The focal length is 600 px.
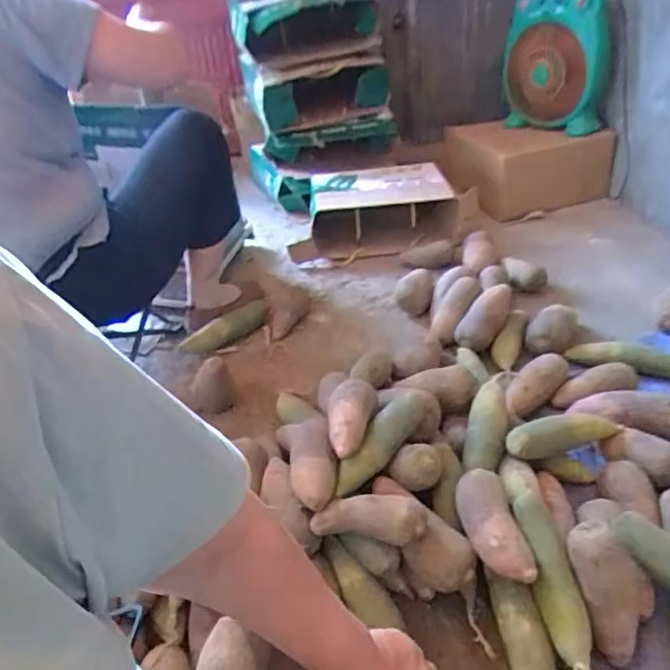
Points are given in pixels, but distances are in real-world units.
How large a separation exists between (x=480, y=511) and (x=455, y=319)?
0.49 m

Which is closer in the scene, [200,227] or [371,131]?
[200,227]

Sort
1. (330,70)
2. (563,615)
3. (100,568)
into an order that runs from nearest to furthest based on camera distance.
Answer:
(100,568), (563,615), (330,70)

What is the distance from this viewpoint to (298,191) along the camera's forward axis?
1.50 metres

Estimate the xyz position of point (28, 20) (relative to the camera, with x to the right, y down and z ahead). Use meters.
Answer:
(-0.378, -0.389, 0.736)

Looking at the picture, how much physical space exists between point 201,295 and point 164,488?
1.00 metres

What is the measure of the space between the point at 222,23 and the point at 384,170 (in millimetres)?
540

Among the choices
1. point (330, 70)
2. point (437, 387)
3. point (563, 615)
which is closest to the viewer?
point (563, 615)

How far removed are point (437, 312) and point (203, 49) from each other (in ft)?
3.27

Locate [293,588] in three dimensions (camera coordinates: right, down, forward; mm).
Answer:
(-30, 181, 426)

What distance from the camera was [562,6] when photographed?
1.33 metres

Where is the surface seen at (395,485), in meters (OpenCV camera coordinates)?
(0.083, 0.206, 0.817)

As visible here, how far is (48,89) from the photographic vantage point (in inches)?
31.16

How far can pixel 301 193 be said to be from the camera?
1500 millimetres

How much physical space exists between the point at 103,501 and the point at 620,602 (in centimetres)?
66.0

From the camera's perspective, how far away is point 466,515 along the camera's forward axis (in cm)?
76.8

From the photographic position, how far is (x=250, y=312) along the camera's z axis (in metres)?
1.25

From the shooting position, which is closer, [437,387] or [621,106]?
[437,387]

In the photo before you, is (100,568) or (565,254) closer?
(100,568)

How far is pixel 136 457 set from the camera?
0.765 ft

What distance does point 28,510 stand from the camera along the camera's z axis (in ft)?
0.61

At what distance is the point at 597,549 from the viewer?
701 mm

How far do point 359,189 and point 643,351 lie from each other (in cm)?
72.0
